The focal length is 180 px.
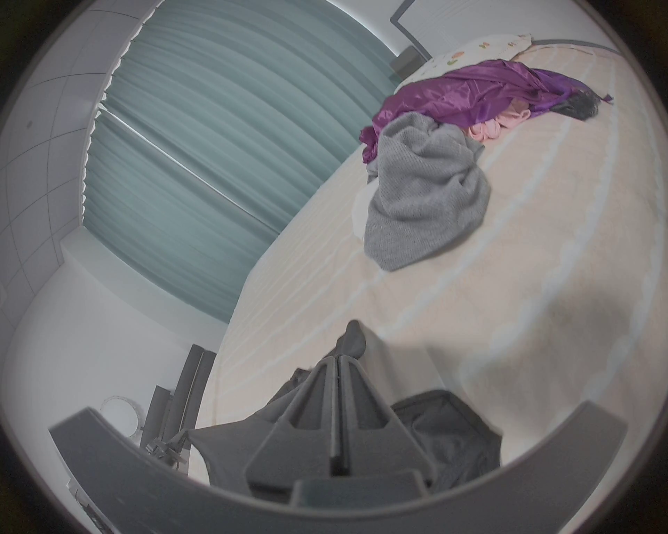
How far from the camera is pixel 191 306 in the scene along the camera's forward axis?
1.964 metres

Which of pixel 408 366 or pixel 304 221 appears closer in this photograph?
pixel 408 366

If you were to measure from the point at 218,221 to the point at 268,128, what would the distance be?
35.23 inches

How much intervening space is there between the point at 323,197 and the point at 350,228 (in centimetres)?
47.2

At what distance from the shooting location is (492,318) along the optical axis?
0.109m

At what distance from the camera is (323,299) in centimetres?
31.2

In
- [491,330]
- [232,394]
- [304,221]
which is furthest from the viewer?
[304,221]

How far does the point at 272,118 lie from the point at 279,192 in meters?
0.571

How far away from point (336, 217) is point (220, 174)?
129.3cm

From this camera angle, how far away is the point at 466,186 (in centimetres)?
14.6

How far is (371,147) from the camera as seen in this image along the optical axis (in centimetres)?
30.6

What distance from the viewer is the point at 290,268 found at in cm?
55.3

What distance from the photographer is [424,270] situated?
18.5 centimetres

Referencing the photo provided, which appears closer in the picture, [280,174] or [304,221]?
[304,221]

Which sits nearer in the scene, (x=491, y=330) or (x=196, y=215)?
(x=491, y=330)

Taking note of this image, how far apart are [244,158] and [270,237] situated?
2.307 feet

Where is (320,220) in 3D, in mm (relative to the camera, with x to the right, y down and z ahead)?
(-44, -154, 590)

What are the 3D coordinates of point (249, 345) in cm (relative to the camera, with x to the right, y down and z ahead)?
(-25.1, 23.2, 47.9)

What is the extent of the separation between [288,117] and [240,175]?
0.568m

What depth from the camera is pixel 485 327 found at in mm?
110

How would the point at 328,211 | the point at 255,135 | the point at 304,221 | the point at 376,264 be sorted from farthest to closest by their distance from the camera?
the point at 255,135 > the point at 304,221 > the point at 328,211 > the point at 376,264

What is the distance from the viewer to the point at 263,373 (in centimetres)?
33.0

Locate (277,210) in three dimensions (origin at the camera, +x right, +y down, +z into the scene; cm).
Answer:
(-47.7, -47.2, 142.8)
